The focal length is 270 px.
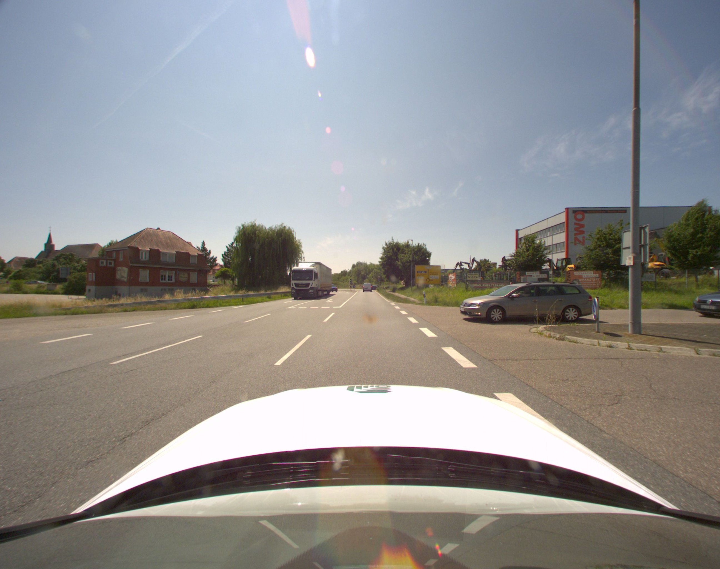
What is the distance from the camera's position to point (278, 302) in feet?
76.0

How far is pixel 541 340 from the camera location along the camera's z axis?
6.96m

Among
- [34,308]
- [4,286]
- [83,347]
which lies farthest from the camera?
[4,286]

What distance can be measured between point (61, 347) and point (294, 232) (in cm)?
4710

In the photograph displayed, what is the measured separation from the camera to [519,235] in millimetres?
63837

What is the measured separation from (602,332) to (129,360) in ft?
37.7

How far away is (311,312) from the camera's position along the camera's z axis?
14560mm

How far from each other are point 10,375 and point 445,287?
27469mm

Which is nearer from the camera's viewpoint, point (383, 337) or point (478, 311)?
point (383, 337)

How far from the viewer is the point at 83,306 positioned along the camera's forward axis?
57.4 feet

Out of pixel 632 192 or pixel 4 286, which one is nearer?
pixel 632 192

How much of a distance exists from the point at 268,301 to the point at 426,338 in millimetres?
20279

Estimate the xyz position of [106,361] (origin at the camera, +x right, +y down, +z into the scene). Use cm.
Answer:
(-531, 159, 553)

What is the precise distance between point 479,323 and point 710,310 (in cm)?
919

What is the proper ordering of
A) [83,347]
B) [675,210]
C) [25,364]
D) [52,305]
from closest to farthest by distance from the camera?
[25,364]
[83,347]
[52,305]
[675,210]

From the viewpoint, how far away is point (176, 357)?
19.0 ft

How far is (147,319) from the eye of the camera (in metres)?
12.7

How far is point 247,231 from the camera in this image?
51.1m

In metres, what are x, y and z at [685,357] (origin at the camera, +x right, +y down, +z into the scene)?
(6.36, 1.45, 5.34)

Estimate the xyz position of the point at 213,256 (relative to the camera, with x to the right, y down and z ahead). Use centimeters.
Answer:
(-3924, -687, 6979)

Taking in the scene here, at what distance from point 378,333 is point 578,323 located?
22.7 ft

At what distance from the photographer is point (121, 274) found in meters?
45.9

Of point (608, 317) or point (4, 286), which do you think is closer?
point (608, 317)
